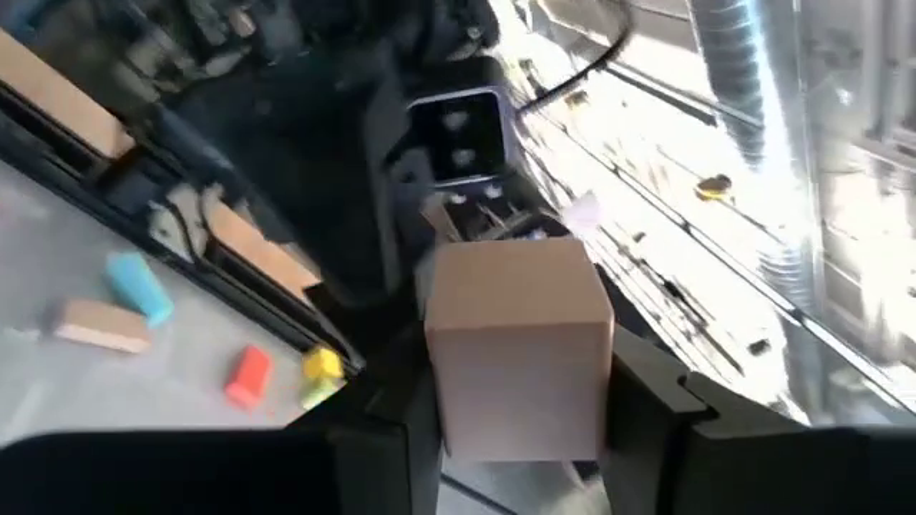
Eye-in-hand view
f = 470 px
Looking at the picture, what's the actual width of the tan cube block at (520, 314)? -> 3.0 cm
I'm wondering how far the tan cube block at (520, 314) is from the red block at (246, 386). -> 43.5 cm
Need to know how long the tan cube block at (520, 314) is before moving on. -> 4.3 cm
